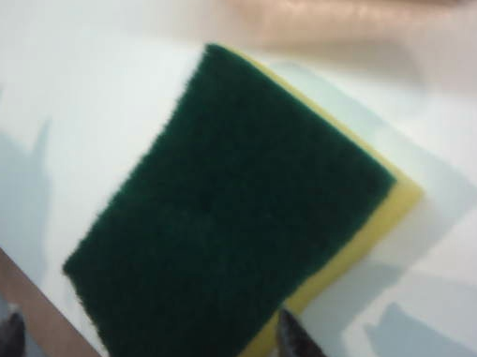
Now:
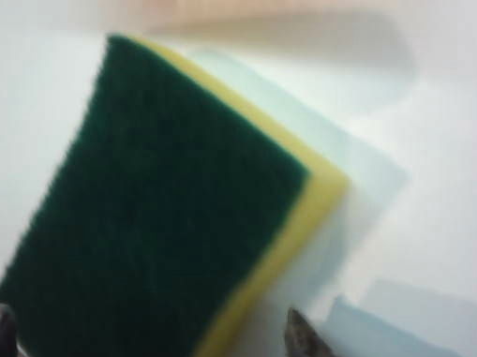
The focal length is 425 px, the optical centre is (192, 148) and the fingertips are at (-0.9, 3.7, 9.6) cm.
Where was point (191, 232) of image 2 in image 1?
[269, 226]
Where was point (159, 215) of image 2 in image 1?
[240, 208]
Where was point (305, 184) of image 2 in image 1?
[390, 189]
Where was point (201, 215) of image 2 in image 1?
[281, 211]
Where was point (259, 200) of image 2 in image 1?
[341, 201]
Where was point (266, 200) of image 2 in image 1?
[349, 201]
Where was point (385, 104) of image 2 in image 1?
[465, 127]
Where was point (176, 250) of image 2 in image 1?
[252, 241]
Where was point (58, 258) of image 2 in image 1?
[135, 237]
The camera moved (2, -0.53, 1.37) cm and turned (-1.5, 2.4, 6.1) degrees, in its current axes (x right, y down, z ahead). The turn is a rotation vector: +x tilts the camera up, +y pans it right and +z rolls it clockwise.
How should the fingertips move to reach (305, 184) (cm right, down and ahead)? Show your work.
In image 1: (390, 189)
Lens distortion: small
With the camera's turn undone = (390, 189) rotated by (1.5, -2.4, -6.1) degrees = (371, 157)
Shift in x = 371 - 305 = 66 px
Pixels from centre = 371 - 192 = 179 px
Depth = (focal length * move right - pixels from centre * move ahead) / shift = (425 * 2 - 179 * 1.37) / 66 = (850 - 245.23) / 66 = 604.77 / 66 = 9.2 cm
Right of the camera = (x - centre x) * depth / focal length = (305 - 192) * 9.2 / 425 = 2.4 cm
Down from the camera = (y - centre y) * depth / focal length = (184 - 148) * 9.2 / 425 = 0.8 cm
Offset = (right, down, depth) - fingertips = (2.4, 0.8, 9.2) - (-0.9, 3.7, 9.6) = (3.3, -2.9, -0.4) cm
Between the fingers? no
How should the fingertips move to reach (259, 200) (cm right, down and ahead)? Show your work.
In image 1: (341, 201)
Lens distortion: small
With the camera's turn undone = (341, 201) rotated by (1.5, -2.4, -6.1) degrees = (325, 174)
Shift in x = 325 - 259 = 66 px
Pixels from centre = 325 - 192 = 133 px
Depth = (focal length * move right - pixels from centre * move ahead) / shift = (425 * 2 - 133 * 1.37) / 66 = (850 - 182.21) / 66 = 667.79 / 66 = 10.1 cm
Right of the camera = (x - centre x) * depth / focal length = (259 - 192) * 10.1 / 425 = 1.6 cm
Down from the camera = (y - centre y) * depth / focal length = (200 - 148) * 10.1 / 425 = 1.2 cm
Offset = (right, down, depth) - fingertips = (1.6, 1.2, 10.1) - (-0.9, 3.7, 9.6) = (2.5, -2.5, 0.5) cm
Between the fingers? no
